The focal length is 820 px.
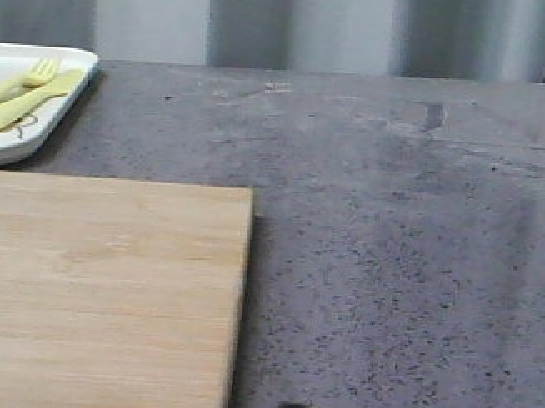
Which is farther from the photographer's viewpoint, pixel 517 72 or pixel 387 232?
pixel 517 72

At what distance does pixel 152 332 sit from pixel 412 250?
15.7 cm

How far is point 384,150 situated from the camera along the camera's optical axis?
52.7 centimetres

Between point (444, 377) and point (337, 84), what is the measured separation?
1.405ft

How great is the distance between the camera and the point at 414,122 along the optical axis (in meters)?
0.593

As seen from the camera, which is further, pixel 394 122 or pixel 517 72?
pixel 517 72

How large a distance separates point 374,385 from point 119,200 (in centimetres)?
15.7

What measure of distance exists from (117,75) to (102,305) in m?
0.407

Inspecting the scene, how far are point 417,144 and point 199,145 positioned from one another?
14.5 cm

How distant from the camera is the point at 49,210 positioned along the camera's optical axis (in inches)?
14.33

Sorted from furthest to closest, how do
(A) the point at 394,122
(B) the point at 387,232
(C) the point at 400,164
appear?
(A) the point at 394,122
(C) the point at 400,164
(B) the point at 387,232

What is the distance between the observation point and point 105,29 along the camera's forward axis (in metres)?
0.748

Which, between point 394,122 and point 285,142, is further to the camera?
point 394,122

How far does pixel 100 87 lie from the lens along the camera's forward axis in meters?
0.630

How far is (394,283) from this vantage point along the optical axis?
0.354m

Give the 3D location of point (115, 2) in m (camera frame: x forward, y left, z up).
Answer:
(0.738, 0.139, 0.178)

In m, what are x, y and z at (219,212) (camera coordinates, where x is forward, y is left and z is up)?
(0.374, 0.024, -0.004)

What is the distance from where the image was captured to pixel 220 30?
0.735 metres

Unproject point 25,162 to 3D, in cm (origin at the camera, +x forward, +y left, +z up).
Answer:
(46.8, 14.0, 2.4)

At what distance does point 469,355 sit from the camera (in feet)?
0.999

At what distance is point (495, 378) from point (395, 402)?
41mm

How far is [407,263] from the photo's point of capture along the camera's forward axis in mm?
374

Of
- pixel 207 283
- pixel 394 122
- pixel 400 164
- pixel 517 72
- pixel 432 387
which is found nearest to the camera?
pixel 432 387
